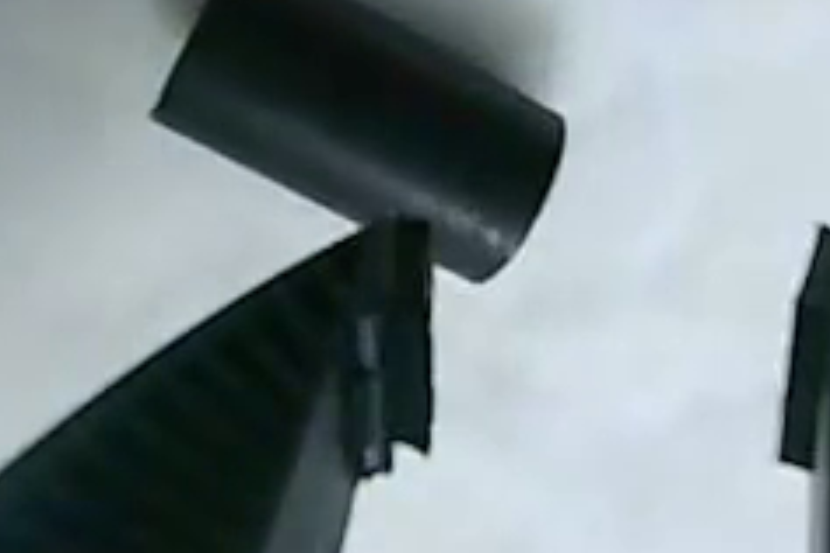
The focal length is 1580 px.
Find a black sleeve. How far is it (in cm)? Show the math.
Location: (358, 113)
Endpoints: (194, 29), (545, 205)
Span in the image = √((545 − 194)² + (205 − 29)²) = 393 px
Physical span ≈ 3.3 cm
Depth = focal length × physical span / span in the image = 1580 × 3.3 / 393 = 13.3 cm
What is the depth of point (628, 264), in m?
0.156
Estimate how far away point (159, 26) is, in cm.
14.6
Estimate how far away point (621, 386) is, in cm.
16.1
